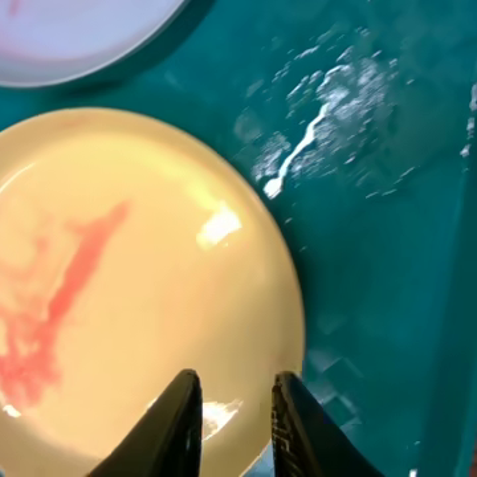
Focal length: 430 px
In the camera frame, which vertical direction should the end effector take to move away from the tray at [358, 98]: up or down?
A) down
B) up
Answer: A
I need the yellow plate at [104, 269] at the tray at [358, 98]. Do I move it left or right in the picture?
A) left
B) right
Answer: B
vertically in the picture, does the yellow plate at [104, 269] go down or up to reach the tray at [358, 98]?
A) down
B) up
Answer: B
